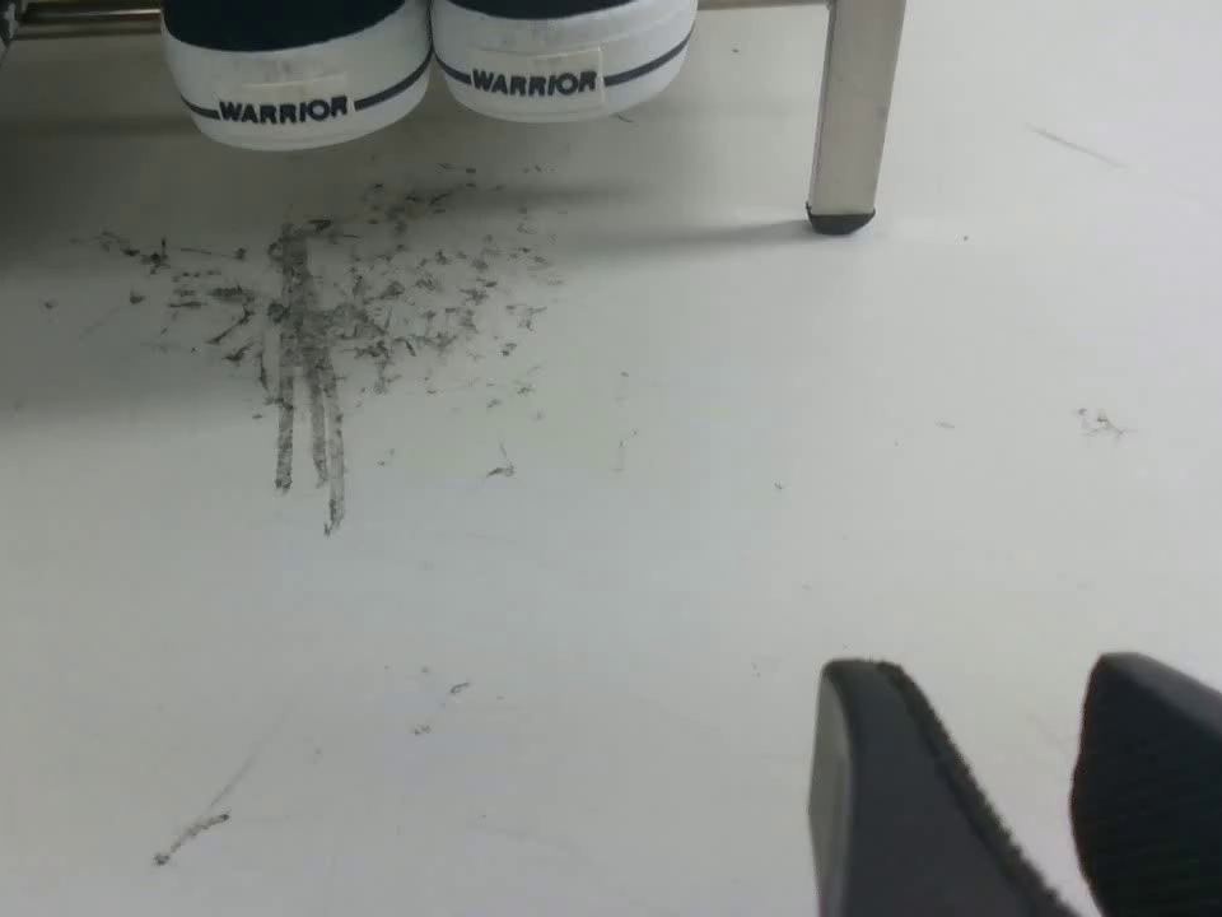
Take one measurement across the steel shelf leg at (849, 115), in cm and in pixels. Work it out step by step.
Actual size ≈ 2.1 cm
Edge pixels: (818, 112), (887, 120)
Apparent size = √((887 - 818)² + (120 - 112)²) = 69 px
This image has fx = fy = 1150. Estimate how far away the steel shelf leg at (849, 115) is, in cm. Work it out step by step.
Distance from the camera = focal length × actual size / apparent size = 1150 × 2.1 / 69 = 35.0 cm
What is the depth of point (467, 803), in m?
0.24
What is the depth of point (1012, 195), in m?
0.40
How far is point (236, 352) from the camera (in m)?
0.36
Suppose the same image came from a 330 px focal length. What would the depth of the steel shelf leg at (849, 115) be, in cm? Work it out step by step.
Distance from the camera = focal length × actual size / apparent size = 330 × 2.1 / 69 = 10.0 cm
